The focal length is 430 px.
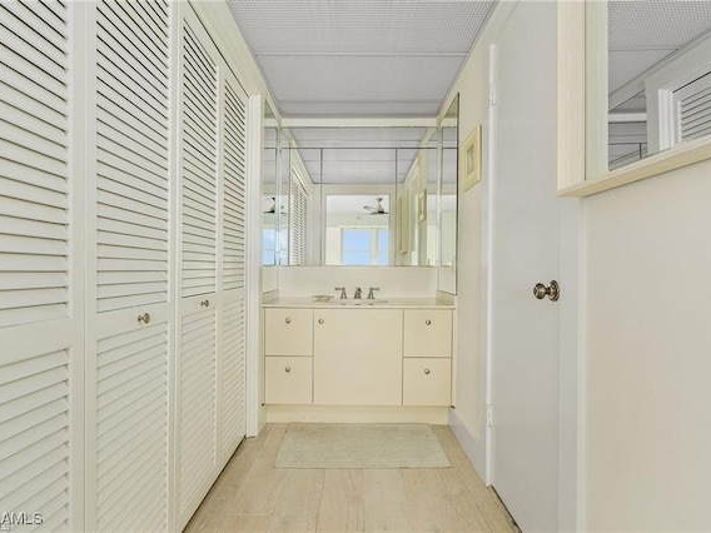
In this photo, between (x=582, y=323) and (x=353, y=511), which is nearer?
(x=582, y=323)

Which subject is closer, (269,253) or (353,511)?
(353,511)

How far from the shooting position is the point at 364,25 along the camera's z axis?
2.04 m

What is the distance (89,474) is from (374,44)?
2.14 metres

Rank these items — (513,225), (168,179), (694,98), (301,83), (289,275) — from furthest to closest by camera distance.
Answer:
(289,275), (301,83), (513,225), (168,179), (694,98)

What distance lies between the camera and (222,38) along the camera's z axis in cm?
190

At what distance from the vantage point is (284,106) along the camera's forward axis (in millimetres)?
3039

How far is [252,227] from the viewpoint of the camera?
2500mm

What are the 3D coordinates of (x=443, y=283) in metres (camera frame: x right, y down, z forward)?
(0.62, 0.12, 3.03)

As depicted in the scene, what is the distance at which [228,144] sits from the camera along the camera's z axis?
2.11 meters

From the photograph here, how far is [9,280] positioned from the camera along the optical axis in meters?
0.79

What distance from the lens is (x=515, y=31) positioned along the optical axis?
1718mm

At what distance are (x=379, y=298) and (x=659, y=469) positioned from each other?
232 centimetres

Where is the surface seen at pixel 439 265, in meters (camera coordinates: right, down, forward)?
(0.61, 0.00, 3.09)

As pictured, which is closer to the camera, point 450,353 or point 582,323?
point 582,323

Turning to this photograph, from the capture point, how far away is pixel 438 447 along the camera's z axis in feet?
7.86

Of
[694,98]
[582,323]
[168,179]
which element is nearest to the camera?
[694,98]

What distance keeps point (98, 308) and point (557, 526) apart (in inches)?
57.9

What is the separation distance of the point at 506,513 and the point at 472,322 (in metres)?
0.90

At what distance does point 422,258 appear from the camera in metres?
3.13

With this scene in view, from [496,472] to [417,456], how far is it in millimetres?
486

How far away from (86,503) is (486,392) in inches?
61.7

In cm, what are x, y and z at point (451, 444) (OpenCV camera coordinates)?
(54, 101, 244)
